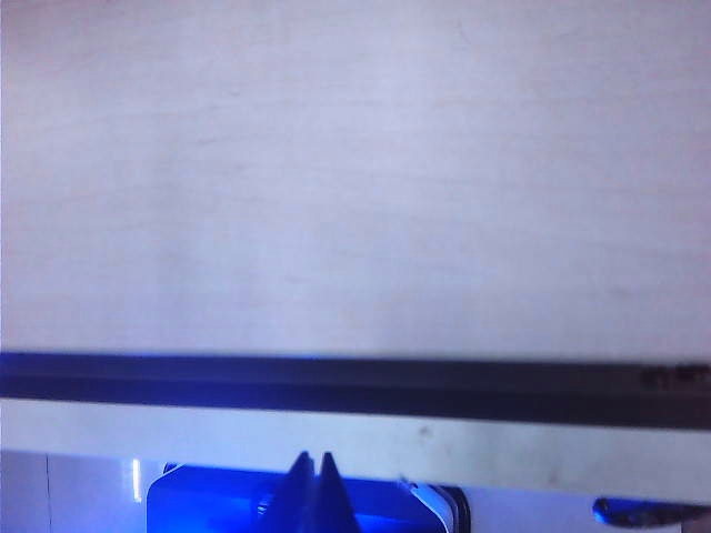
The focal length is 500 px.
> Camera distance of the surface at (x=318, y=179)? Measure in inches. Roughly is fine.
5 inches
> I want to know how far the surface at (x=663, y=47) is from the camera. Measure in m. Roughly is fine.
0.11 meters
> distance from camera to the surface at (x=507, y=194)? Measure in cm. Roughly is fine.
12 centimeters
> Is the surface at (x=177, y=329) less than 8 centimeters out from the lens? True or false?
false
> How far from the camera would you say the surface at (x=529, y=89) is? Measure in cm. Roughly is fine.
12 centimeters
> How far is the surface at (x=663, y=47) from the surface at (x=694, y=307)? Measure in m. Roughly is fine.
0.06 meters
